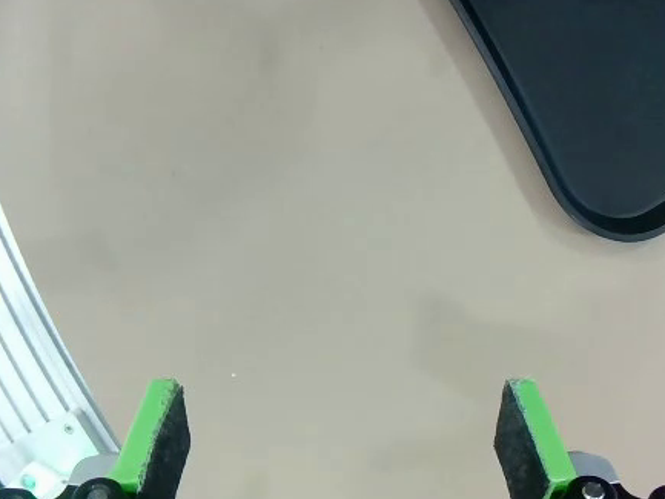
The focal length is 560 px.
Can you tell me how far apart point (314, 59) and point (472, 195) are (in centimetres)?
12.5

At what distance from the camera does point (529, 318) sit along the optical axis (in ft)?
1.07

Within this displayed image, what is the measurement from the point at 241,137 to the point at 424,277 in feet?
0.45

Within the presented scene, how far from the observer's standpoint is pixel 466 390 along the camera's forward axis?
33.2 centimetres

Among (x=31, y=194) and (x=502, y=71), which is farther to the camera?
(x=31, y=194)

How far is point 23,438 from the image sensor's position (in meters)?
0.48

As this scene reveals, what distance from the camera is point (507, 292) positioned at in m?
0.33

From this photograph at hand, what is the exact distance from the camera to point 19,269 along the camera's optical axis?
18.64 inches

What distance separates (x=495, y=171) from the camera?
0.32m

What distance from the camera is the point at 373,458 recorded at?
13.28 inches

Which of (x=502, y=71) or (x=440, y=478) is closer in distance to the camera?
(x=502, y=71)

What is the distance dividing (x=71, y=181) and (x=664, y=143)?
38.4 centimetres

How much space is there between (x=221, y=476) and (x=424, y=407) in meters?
0.14

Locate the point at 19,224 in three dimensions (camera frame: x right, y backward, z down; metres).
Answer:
(-0.211, -0.334, -0.018)

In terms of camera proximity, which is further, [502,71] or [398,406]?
[398,406]

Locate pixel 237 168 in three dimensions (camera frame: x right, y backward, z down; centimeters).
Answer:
(-5.7, -32.6, -4.9)

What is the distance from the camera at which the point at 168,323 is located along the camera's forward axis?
335mm

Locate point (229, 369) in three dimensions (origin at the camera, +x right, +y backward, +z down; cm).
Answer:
(-6.4, -33.6, 7.4)

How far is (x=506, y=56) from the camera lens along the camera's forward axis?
12.28 inches

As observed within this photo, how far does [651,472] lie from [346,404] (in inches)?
9.13

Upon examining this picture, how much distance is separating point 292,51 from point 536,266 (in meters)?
0.20
